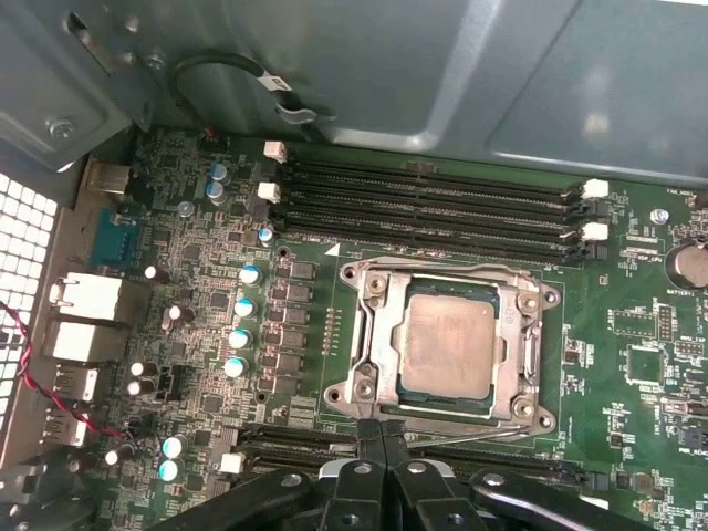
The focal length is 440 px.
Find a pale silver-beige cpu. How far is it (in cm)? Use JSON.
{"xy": [445, 346], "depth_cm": 19.1}
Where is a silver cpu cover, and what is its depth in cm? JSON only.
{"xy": [378, 356], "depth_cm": 19.1}
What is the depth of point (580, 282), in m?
0.205
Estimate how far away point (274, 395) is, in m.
0.194
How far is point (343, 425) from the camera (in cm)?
19.2
